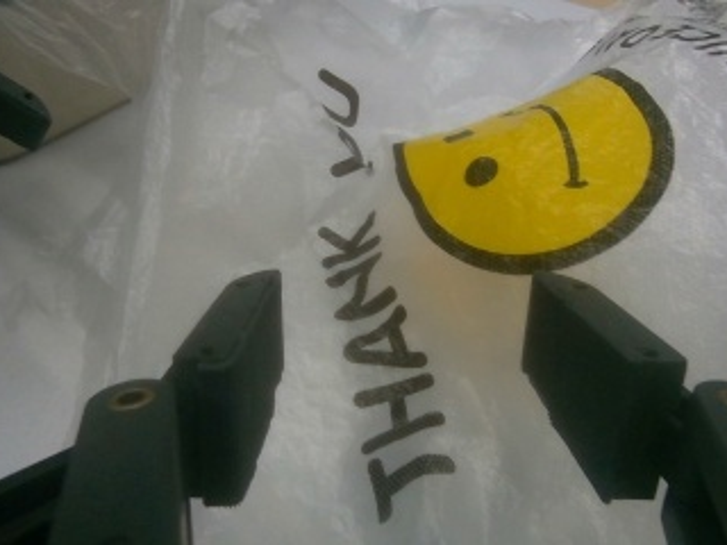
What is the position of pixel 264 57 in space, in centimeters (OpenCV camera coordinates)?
(-6.8, -14.7, 33.7)

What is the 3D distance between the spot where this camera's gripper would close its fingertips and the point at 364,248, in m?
0.116

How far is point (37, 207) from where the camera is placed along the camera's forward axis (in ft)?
0.842

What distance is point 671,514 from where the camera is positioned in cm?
6.9

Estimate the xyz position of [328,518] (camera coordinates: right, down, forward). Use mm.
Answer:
(-11, 77, 154)

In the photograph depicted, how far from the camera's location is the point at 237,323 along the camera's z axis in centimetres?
8.1

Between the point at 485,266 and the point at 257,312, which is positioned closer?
the point at 257,312

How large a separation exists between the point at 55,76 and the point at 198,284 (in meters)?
0.162

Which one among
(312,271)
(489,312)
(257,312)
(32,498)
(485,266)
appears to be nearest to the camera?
(32,498)

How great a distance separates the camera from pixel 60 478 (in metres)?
0.063

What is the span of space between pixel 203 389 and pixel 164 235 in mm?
188

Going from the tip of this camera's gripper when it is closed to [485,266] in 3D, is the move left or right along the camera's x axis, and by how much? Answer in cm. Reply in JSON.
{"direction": "right", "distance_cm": 3.1}

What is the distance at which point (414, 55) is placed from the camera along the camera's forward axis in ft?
1.113

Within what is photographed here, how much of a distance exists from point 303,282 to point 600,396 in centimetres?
15.4

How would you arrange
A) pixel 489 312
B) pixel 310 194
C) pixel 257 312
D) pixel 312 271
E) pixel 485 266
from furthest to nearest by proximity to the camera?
pixel 310 194, pixel 312 271, pixel 489 312, pixel 485 266, pixel 257 312

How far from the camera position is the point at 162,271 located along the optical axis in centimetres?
22.4

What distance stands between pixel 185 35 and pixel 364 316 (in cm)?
24.4

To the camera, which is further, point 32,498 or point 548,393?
point 548,393

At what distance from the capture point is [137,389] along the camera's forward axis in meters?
0.068

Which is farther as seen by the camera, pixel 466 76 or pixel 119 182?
pixel 466 76

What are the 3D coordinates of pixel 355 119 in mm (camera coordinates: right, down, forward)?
(-5, -91, 293)

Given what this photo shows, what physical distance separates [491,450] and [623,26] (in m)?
0.205

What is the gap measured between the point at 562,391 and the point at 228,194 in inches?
8.21

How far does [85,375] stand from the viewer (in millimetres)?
190

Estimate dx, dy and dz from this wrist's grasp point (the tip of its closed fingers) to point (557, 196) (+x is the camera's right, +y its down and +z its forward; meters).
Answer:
(0.053, -0.031, 0.043)

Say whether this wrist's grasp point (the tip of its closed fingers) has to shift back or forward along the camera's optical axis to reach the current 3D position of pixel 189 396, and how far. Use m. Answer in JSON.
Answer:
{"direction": "back", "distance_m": 0.043}

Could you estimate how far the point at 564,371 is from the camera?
0.087 meters
